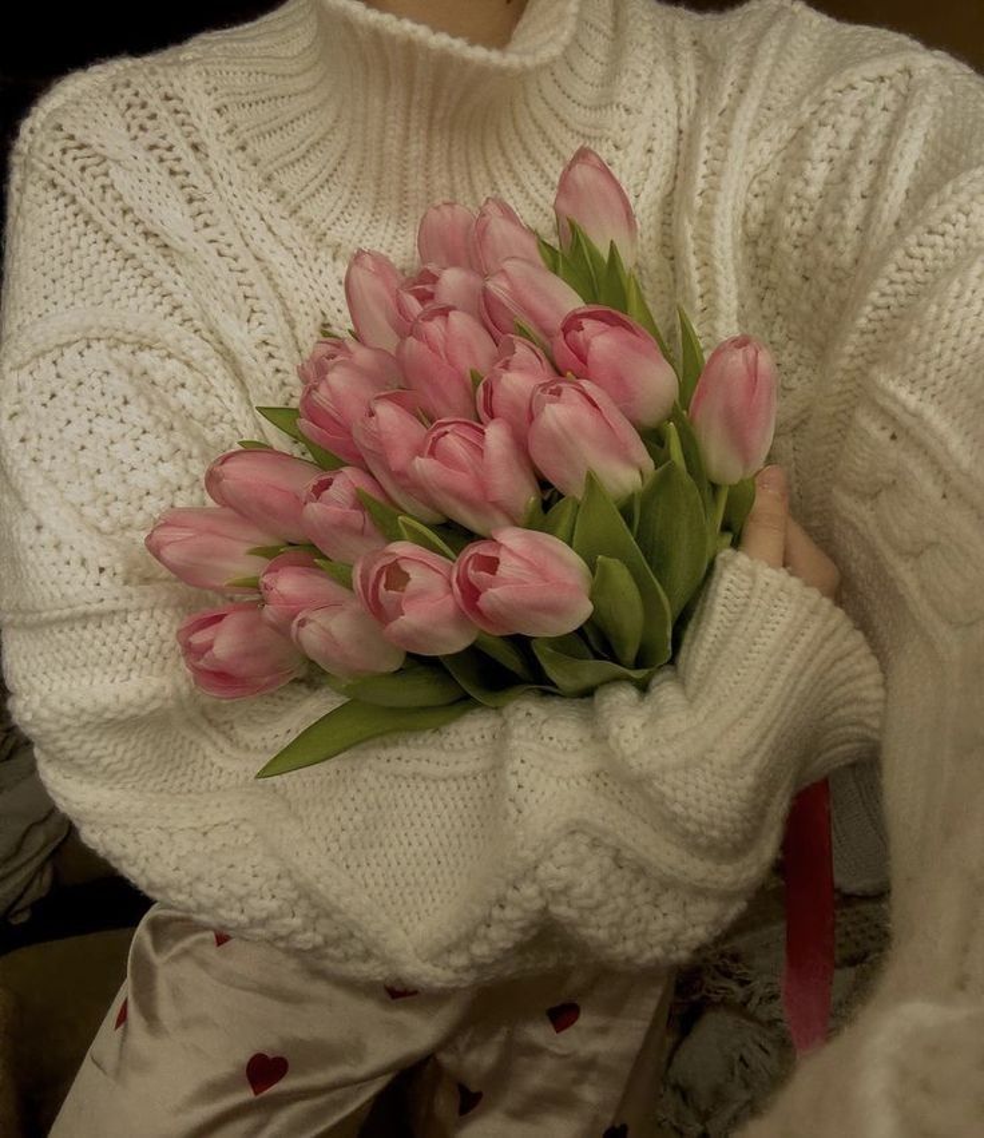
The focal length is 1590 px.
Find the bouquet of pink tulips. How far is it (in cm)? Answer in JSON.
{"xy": [479, 480], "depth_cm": 65.1}
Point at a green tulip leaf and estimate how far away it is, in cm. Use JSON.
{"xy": [357, 732], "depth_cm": 73.3}
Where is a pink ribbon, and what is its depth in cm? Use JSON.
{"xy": [809, 918], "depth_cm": 82.5}
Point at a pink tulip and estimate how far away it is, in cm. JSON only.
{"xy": [735, 409], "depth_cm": 67.3}
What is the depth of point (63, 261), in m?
0.832
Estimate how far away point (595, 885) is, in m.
0.706
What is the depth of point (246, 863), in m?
0.766
